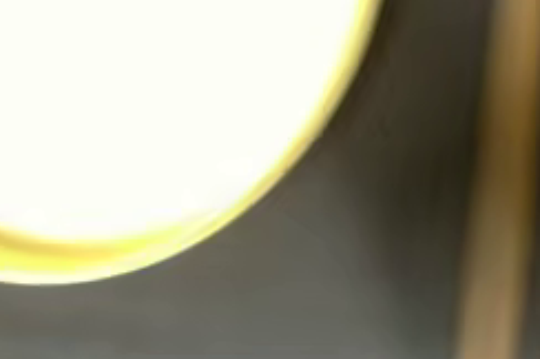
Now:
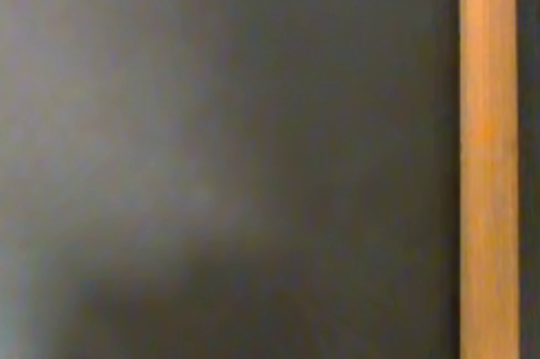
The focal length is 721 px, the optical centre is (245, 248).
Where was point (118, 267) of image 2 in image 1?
[517, 66]
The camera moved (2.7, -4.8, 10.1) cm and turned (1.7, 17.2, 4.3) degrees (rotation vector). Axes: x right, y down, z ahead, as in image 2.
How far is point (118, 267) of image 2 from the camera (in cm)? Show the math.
Match in image 1: (517, 66)
Lens distortion: small
With the camera's turn undone = (517, 66) rotated by (-1.7, -17.2, -4.3) degrees = (275, 88)
Disparity in y = 88 - 267 = -179 px
Pixels from centre = 88 - 248 = -160 px
Depth = (focal length × move down - pixels from centre × move ahead) / disparity = (721 × (-4.8) - (-160) × 10.1) / (-179) = (-3460.8 - (-1616)) / (-179) = -1844.8 / (-179) = 10.3 cm
